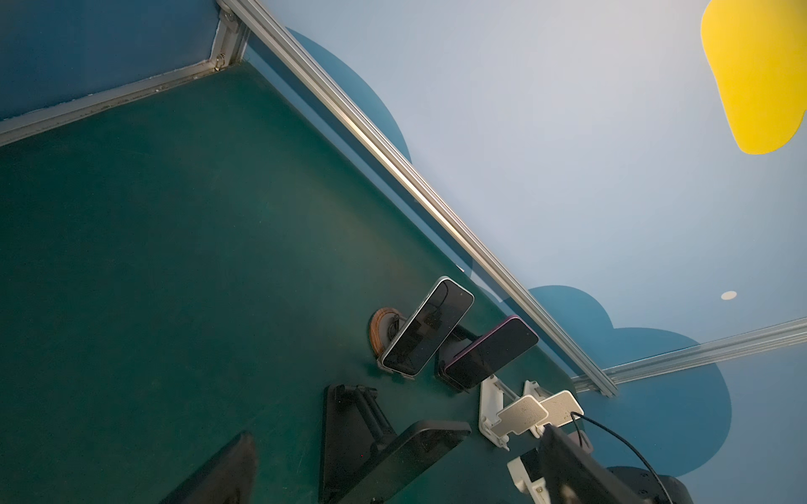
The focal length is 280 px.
farther from camera: the black stand at (374, 460) or the phone at (418, 338)?
Answer:
the phone
What's the physical length of the phone at (418, 338) in mm?
Answer:
approximately 144 mm
